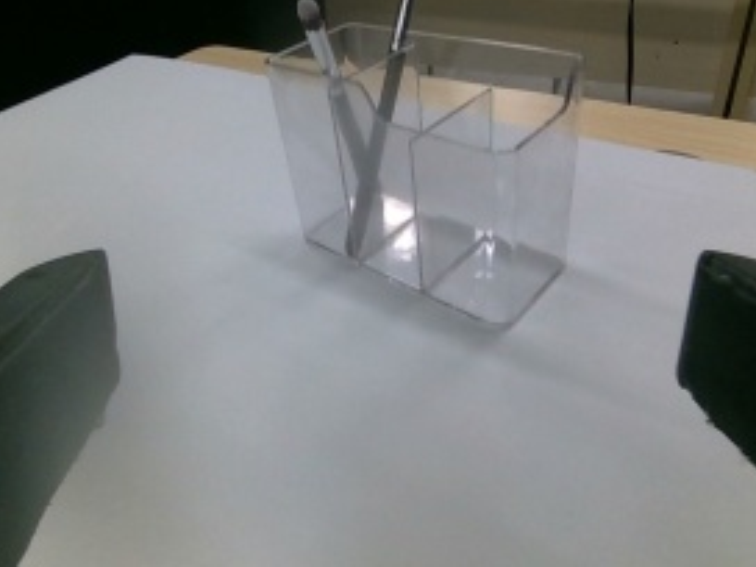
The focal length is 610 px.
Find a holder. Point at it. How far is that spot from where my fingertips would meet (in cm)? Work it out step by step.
Where the fingertips would meet: at (391, 267), depth ≈ 11.2 cm
Holder: at (432, 140), depth ≈ 22.5 cm
Ahead = object depth - fingertip depth = 22.5 - 11.2 = 11.3 cm
Right of the fingertips ≈ 2.4 cm
Down from the fingertips ≈ -4.0 cm
Total distance = √(ahead² + right² + down²) = √(11.3² + 2.4² + (-4.0)²) = 12.2 cm
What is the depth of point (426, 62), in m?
0.28
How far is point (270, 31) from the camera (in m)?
1.29
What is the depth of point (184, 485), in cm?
21.4
